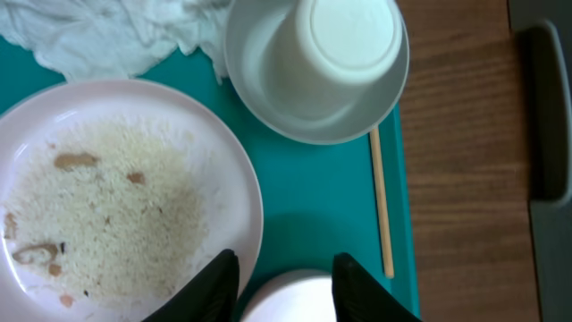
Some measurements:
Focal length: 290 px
If this photo were rotated 90 degrees counterclockwise, would the small white plate at (74, 103) end up nearer the top or bottom? Answer in JSON. Answer: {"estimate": "bottom"}
For a person standing where the camera is and facing the same way, which hand, left or right, is nearer to the small white plate at (74, 103)? Answer in JSON. Answer: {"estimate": "left"}
